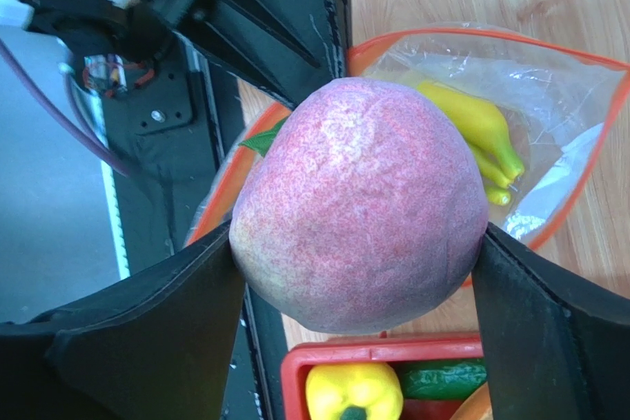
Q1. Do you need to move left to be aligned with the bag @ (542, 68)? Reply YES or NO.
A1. NO

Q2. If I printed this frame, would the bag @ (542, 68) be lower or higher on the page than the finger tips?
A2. higher

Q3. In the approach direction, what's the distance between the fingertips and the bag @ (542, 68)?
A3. approx. 23.6 cm

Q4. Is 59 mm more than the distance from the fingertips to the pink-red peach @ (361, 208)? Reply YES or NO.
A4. YES

